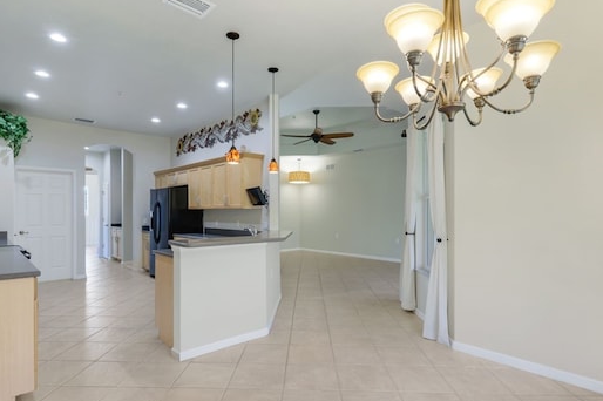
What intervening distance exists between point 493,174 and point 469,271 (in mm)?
888

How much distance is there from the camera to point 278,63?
150 inches

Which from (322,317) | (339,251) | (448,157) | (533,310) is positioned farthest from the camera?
(339,251)

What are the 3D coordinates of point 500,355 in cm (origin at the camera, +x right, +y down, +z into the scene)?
(170, 133, 274)

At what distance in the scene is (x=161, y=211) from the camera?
6042 mm

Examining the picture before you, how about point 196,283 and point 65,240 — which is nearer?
point 196,283

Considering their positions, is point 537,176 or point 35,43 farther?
point 35,43

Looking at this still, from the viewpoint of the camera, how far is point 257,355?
282 centimetres

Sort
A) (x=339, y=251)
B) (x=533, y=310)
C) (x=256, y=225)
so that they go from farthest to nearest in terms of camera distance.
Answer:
(x=339, y=251)
(x=256, y=225)
(x=533, y=310)

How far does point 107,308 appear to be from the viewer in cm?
415

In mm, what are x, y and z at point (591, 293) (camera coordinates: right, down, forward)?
(2117, 687, 2381)

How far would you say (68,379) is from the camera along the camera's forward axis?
93.6 inches

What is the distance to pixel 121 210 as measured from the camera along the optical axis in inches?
315

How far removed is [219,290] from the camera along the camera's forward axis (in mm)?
2969

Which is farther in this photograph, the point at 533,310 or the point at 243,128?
the point at 243,128

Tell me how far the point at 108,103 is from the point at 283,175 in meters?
5.49

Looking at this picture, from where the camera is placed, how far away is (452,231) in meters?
3.12

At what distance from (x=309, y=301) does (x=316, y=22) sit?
134 inches

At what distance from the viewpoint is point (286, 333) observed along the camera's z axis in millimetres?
3346

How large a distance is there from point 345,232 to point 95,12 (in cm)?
736

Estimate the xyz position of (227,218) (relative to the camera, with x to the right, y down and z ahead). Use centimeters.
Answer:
(-136, 34, 588)

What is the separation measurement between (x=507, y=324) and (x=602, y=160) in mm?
1442

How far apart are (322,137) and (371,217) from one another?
8.94 feet
